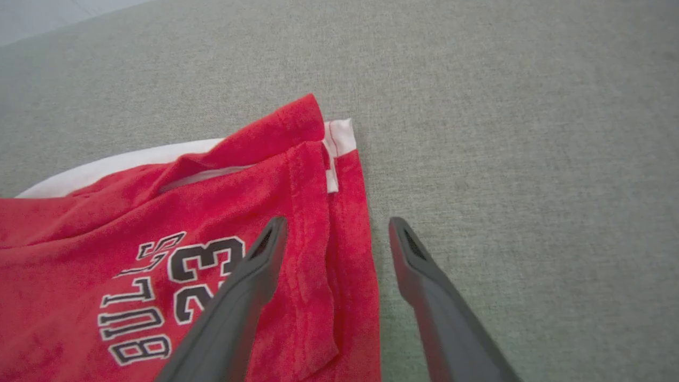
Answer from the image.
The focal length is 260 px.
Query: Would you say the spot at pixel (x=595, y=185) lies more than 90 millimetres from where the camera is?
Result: Yep.
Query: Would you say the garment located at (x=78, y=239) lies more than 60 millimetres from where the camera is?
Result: Yep.
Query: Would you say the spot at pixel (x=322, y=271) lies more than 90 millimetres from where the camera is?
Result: Yep.
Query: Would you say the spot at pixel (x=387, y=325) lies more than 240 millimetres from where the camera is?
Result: Nope.
